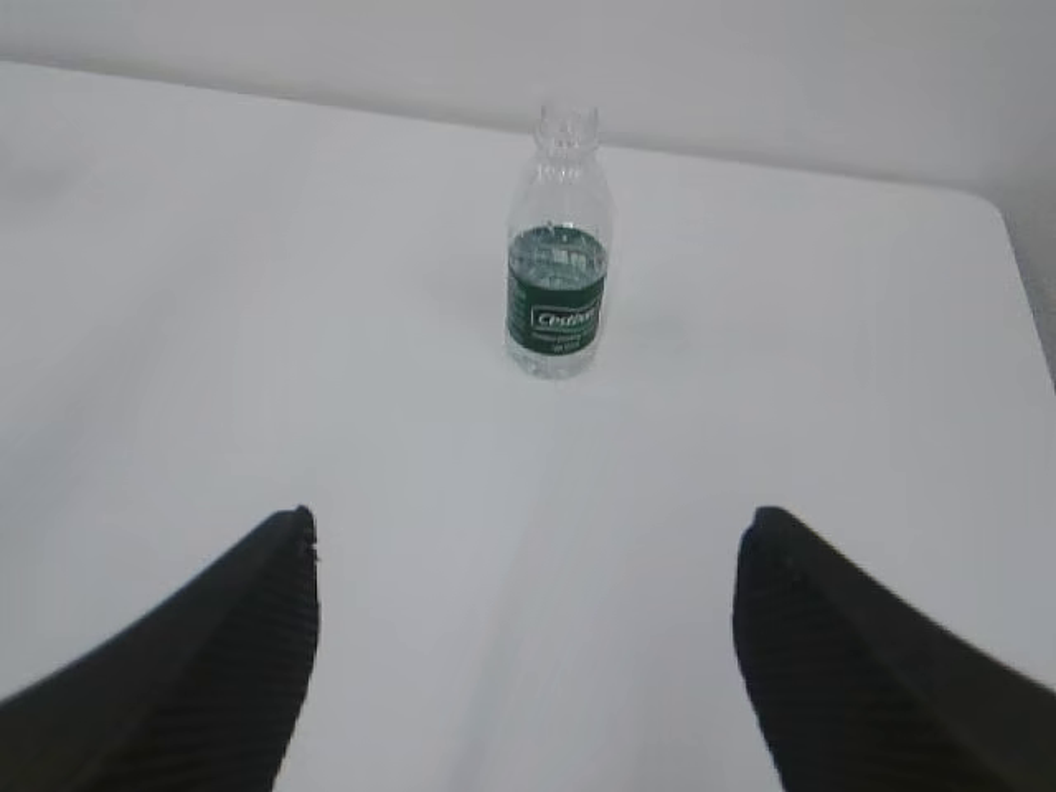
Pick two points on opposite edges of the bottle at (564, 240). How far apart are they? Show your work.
Actual size ~ 5.6 cm
Edges: (508, 239), (609, 242)
Size in pixels = sqrt((609 - 508)**2 + (242 - 239)**2) = 101 px
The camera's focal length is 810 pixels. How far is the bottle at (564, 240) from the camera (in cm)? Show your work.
Depth = focal length * actual size / size in pixels = 810 * 5.6 / 101 = 44.9 cm
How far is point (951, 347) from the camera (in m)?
0.53
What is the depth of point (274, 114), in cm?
69.9
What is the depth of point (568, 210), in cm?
43.0
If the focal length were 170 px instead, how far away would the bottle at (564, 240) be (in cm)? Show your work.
Depth = focal length * actual size / size in pixels = 170 * 5.6 / 101 = 9.4 cm
